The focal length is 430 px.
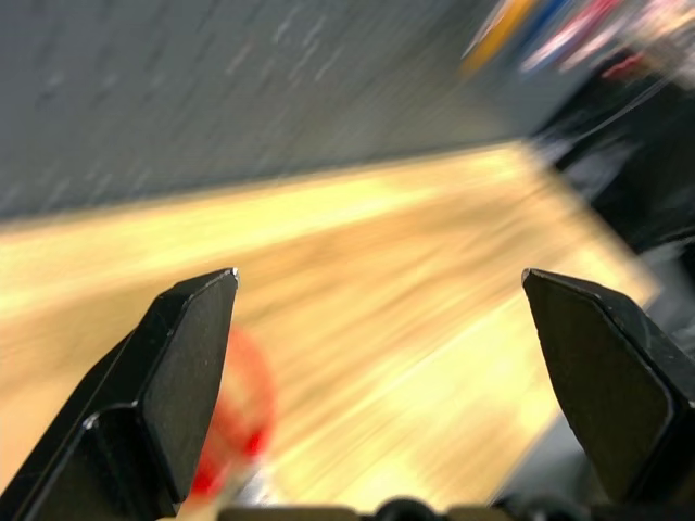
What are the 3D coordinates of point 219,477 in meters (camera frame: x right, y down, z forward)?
(-0.062, 0.106, 0.209)

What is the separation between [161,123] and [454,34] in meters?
0.275

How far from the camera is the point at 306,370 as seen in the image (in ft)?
0.867

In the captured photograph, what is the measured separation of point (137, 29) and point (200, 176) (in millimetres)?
129

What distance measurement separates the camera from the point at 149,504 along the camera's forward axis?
0.225 ft

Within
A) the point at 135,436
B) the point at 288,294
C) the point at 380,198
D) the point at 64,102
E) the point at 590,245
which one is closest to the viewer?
the point at 135,436

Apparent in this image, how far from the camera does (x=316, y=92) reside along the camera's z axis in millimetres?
349

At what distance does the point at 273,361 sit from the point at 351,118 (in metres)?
0.250

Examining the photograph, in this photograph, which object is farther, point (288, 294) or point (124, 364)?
point (288, 294)

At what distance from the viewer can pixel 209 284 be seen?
0.089 m

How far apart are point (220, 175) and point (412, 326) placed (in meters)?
0.195

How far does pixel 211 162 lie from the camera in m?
0.336

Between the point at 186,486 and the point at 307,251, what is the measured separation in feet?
0.838

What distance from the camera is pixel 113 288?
243 millimetres

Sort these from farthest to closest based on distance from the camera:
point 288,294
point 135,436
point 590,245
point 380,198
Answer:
1. point 590,245
2. point 380,198
3. point 288,294
4. point 135,436

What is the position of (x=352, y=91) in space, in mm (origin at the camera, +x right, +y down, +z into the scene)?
(5, -151, 377)

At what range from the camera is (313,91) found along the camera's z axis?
1.136 ft

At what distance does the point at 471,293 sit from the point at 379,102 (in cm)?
20.2

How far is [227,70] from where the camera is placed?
27.7 cm

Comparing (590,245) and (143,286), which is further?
(590,245)

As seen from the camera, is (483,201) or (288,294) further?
(483,201)

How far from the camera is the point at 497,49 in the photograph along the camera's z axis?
43.8 centimetres

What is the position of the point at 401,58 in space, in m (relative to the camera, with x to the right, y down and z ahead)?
(0.048, -0.182, 0.378)
